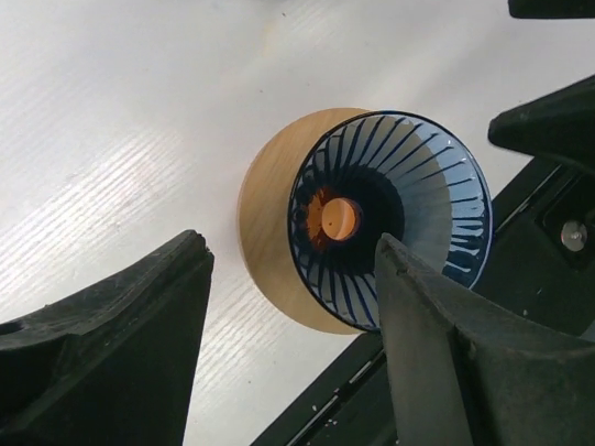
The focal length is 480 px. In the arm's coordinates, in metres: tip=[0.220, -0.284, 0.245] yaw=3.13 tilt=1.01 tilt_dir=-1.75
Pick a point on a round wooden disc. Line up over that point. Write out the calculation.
Round wooden disc: at (265, 189)
Spot straight below the gripper: (250, 237)
Offset right in the image ≈ 0.008 m
Offset up in the image ≈ 0.024 m
Image right, in the arm's axes = (cos(yaw), sin(yaw)) = (cos(3.13), sin(3.13)) = (-1.000, 0.012)
Image up, in the arm's axes = (-sin(yaw), cos(yaw)) = (-0.012, -1.000)
Move = offset right · image right + offset up · image up = 0.008 · (-1.000, 0.012) + 0.024 · (-0.012, -1.000) = (-0.008, -0.024) m
Goal = tip + move = (0.220, -0.284) + (-0.008, -0.024) = (0.212, -0.308) m
Distance to move = √((-0.008)² + (-0.024)²) = 0.025 m
Lined up before moving (within 0.02 m)? 0.025 ≥ 0.02, so no
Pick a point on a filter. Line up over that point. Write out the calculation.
Filter: at (387, 176)
Spot straight below the gripper: (250, 237)
Offset right in the image ≈ 0.072 m
Offset up in the image ≈ 0.033 m
Image right, in the arm's axes = (cos(yaw), sin(yaw)) = (cos(3.13), sin(3.13)) = (-1.000, 0.012)
Image up, in the arm's axes = (-sin(yaw), cos(yaw)) = (-0.012, -1.000)
Move = offset right · image right + offset up · image up = 0.072 · (-1.000, 0.012) + 0.033 · (-0.012, -1.000) = (-0.072, -0.032) m
Goal = tip + move = (0.220, -0.284) + (-0.072, -0.032) = (0.148, -0.316) m
Distance to move = √((-0.072)² + (-0.032)²) = 0.079 m
Lined up before moving (within 0.02 m)? 0.079 ≥ 0.02, so no
